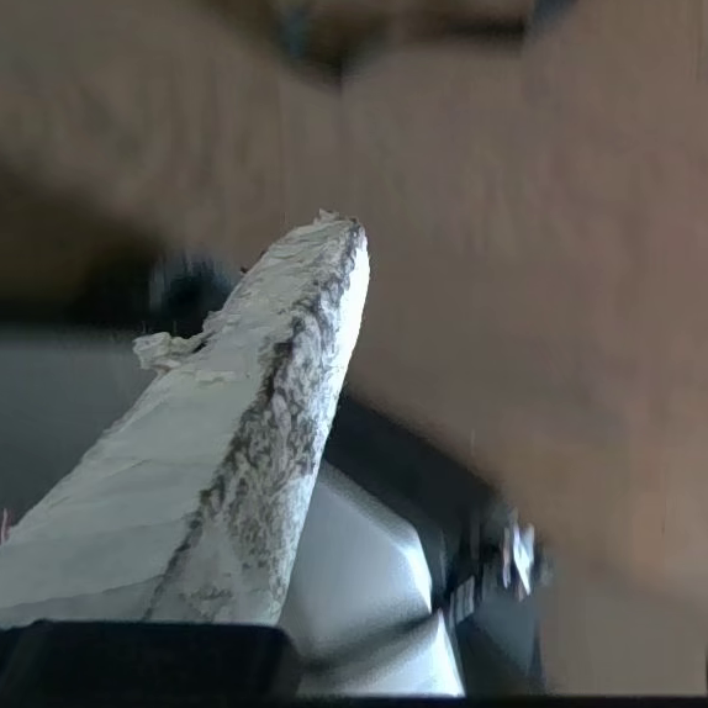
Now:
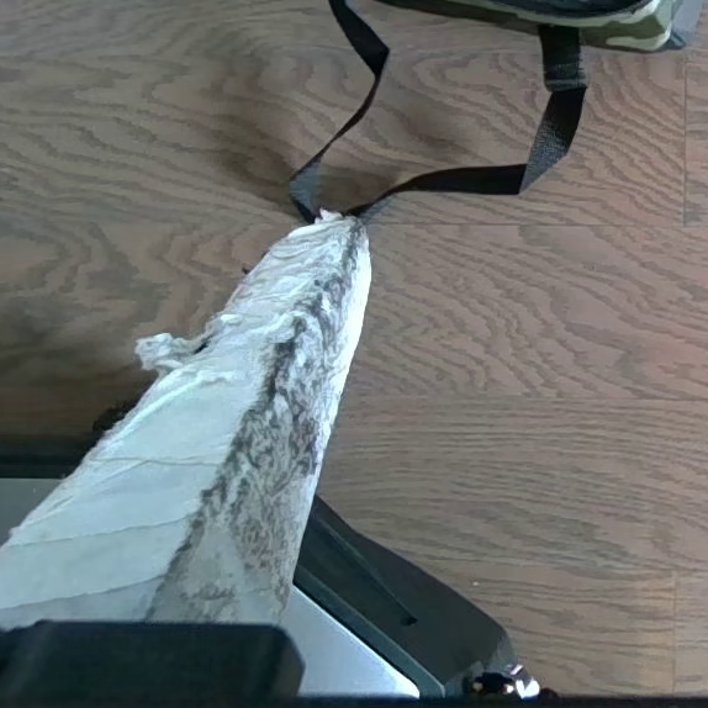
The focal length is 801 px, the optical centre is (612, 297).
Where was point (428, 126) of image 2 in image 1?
out of view
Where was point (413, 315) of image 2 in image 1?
[408, 173]
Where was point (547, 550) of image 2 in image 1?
[542, 414]
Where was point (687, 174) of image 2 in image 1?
[701, 32]
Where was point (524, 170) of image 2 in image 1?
[526, 27]
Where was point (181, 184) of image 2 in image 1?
[158, 24]
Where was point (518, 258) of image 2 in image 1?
[518, 117]
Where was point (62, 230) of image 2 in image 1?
[33, 70]
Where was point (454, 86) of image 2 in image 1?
out of view
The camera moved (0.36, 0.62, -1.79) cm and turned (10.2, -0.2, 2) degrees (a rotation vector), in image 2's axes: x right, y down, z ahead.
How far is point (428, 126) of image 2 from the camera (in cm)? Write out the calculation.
In image 1: out of view, so can't triangulate
Estimated depth ≈ 59.9 cm
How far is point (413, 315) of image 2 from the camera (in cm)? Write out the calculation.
In image 1: (408, 173)
Lens distortion: small
Corrected for the turn = (408, 173) rotated by (-10.2, 0.2, -2) degrees = (411, 324)
Shift in y = 324 - 315 = 9 px, too small to triangulate
Estimated depth ≈ 60.0 cm
